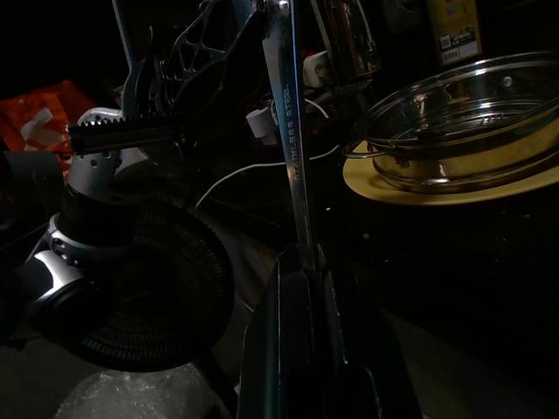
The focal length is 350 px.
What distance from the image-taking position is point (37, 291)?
26.0 cm

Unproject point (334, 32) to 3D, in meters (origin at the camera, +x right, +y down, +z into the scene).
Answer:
(0.086, -0.268, 0.566)

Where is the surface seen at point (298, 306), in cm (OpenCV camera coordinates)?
(0.4, 2.1, 7.3)

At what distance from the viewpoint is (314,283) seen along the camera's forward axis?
0.08 m

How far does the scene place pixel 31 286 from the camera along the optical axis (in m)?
0.26

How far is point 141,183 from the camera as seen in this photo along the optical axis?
28.4 cm

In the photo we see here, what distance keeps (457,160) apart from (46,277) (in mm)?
304

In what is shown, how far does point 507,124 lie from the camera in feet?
0.70

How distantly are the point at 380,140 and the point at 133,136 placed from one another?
18.3cm

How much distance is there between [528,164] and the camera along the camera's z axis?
0.23 metres

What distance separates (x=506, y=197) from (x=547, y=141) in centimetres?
4.3

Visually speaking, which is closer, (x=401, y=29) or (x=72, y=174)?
(x=72, y=174)

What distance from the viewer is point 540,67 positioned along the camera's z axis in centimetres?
28.3

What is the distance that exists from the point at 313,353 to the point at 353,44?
583mm

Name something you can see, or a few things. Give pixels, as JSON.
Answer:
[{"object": "handle", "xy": [292, 157]}]

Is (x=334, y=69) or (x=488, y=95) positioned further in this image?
(x=334, y=69)

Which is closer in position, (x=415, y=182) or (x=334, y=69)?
(x=415, y=182)

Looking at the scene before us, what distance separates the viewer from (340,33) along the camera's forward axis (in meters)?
0.56
